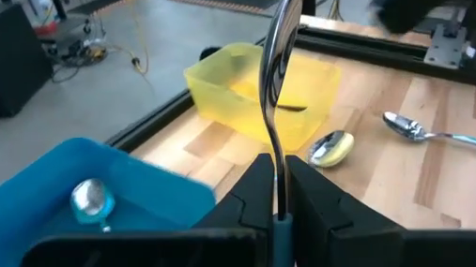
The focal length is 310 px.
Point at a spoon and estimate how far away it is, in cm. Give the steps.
Location: (92, 197)
Edges: (88, 223), (96, 179)
Span in the image = √((96 - 88)² + (223 - 179)²) = 45 px
Physical span ≈ 4.5 cm
Distance from the camera = focal length · physical span / span in the image = 310 · 4.5 / 45 = 31.0 cm
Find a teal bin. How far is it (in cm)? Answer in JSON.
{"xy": [21, 215], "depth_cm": 28.2}
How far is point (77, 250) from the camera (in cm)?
3.5
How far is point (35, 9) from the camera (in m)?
3.004
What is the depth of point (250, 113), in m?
0.374
